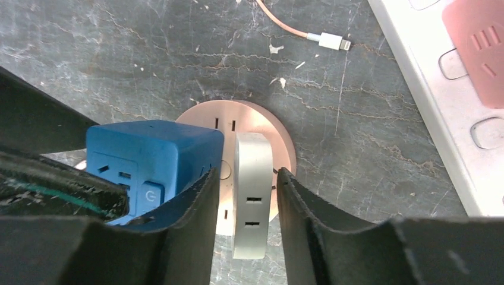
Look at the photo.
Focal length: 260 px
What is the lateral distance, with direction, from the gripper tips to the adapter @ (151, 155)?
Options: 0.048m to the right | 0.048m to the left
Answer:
0.048m to the left
